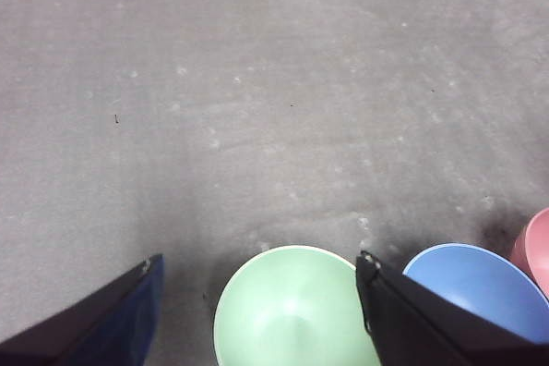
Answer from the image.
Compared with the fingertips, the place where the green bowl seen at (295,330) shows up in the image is lower.
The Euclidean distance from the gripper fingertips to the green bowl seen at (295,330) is 30.1cm.
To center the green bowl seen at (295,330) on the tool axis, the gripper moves 3.4cm to the right and 20.6cm down.
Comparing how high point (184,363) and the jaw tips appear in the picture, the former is lower.
